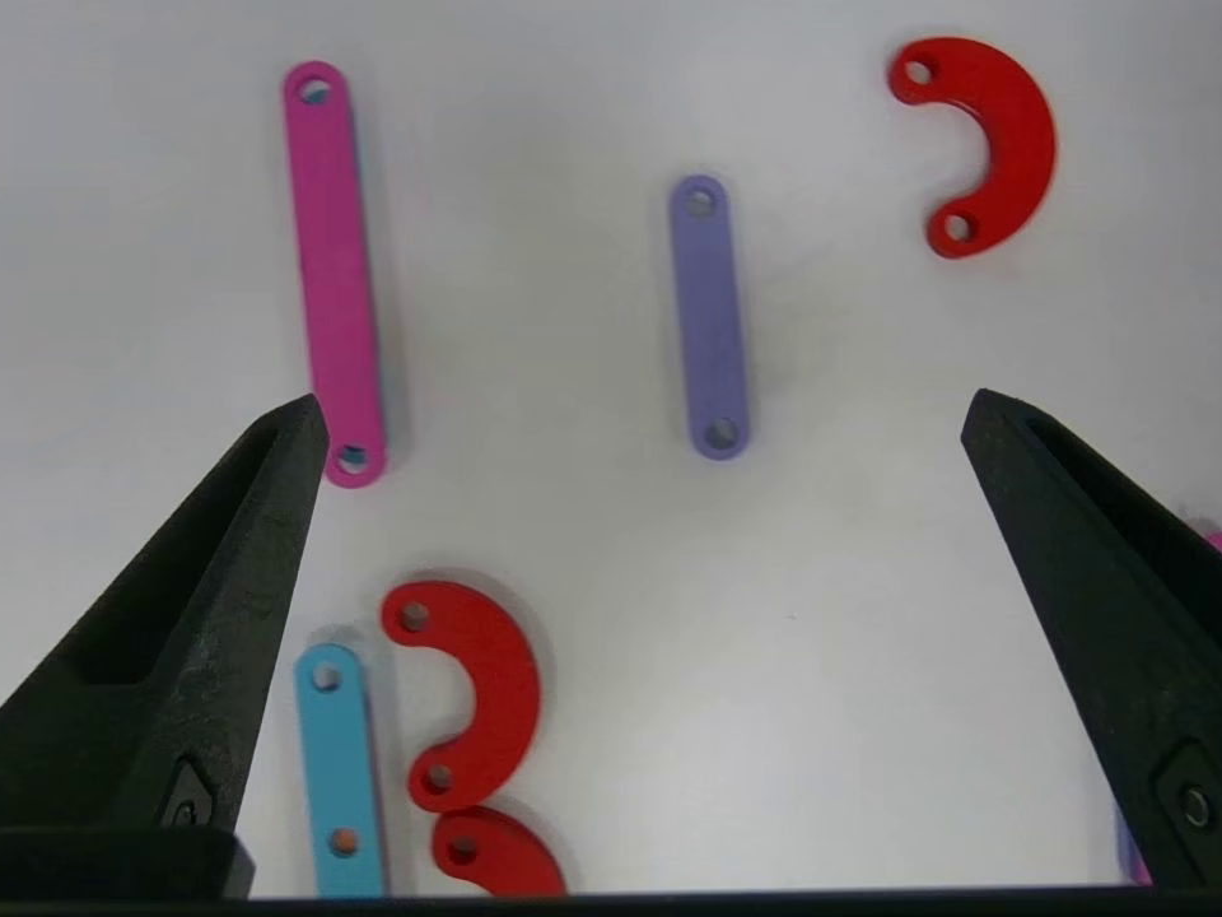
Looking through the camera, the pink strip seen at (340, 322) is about 24.8 cm away.
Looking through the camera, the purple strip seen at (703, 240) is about 25.3 cm away.
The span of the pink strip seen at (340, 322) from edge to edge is 2.0 cm.
